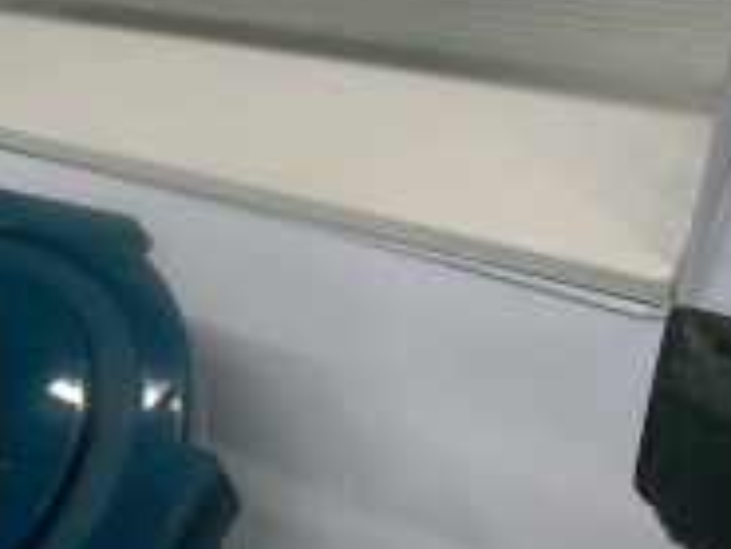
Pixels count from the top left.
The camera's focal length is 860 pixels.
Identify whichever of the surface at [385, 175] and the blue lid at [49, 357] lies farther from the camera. The surface at [385, 175].
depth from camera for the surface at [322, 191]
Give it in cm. 28.4 centimeters.
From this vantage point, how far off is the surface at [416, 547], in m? 0.206 meters.
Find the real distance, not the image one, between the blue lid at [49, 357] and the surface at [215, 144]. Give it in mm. 156 millimeters.
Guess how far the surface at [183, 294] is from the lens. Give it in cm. 27.3 centimeters.
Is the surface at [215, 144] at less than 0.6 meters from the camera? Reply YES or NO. YES.
